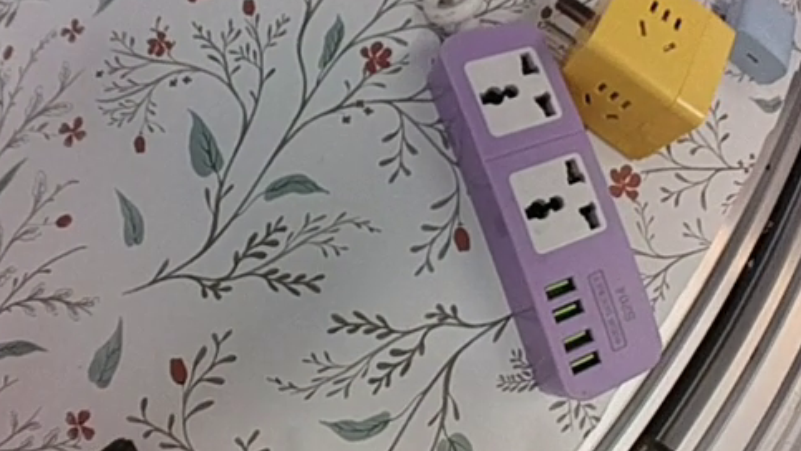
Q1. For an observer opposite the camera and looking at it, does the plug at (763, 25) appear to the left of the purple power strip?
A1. yes

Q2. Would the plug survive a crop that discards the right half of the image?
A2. no

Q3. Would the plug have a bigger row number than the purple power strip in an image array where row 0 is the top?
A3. no

